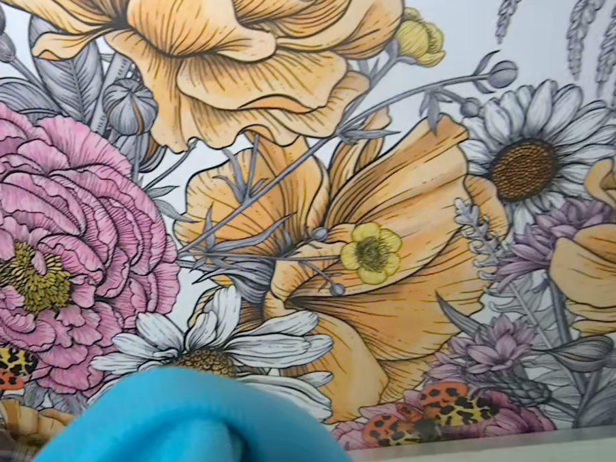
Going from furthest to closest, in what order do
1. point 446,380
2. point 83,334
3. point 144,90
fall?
point 446,380 > point 83,334 > point 144,90

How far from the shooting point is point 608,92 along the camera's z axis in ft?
1.38

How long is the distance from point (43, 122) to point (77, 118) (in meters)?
0.03

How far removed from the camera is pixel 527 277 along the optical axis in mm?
495

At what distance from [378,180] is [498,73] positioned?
4.69 inches

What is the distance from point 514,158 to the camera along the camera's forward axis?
44.0cm

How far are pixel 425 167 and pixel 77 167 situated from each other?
329mm

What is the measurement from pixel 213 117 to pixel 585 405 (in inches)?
19.82

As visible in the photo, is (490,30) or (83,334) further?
(83,334)

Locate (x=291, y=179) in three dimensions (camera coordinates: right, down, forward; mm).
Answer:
(-20, -44, 437)

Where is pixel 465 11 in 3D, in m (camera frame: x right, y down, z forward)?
(0.114, -0.156, 0.385)

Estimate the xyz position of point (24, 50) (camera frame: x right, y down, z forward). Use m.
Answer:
(-0.255, -0.152, 0.370)

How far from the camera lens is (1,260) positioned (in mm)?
460

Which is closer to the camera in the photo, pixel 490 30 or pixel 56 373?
pixel 490 30

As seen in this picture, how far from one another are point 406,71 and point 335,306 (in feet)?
0.75

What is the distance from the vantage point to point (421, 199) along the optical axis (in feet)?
1.48

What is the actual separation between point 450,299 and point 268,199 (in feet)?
0.69

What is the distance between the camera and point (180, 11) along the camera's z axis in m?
0.37

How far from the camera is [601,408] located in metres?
0.58

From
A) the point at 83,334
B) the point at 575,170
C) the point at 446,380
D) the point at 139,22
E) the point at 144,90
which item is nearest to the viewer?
the point at 139,22

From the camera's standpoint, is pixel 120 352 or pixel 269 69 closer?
pixel 269 69

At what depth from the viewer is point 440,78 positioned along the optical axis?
1.331 feet

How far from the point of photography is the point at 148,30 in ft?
1.22
